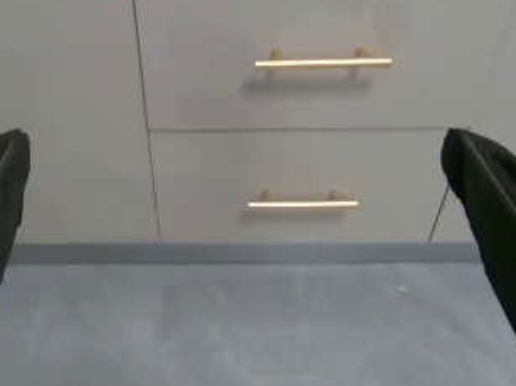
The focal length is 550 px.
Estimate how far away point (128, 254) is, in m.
0.893
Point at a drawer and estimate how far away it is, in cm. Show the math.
Position in the image: (412, 5)
Edge pixels: (142, 42), (500, 38)
Apparent span = sqrt((500 - 142)**2 + (42 - 38)**2) = 358 px
Actual span ~ 39.2 cm
Depth = focal length * actual span / apparent span = 550 * 39.2 / 358 = 60.2 cm
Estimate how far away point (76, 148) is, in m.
0.701
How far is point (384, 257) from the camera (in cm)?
89.1
